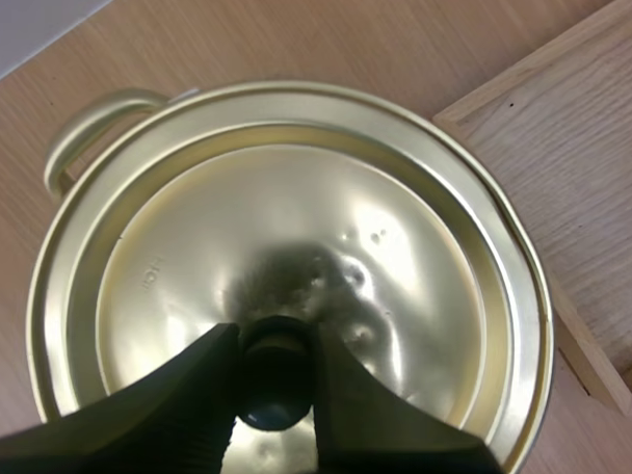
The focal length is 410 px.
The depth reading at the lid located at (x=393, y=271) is 5 in.
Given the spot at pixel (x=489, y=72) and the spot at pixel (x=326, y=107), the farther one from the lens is the spot at pixel (x=489, y=72).
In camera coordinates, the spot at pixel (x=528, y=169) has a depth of 8 in.
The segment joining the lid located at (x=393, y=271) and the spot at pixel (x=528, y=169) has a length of 4 in.
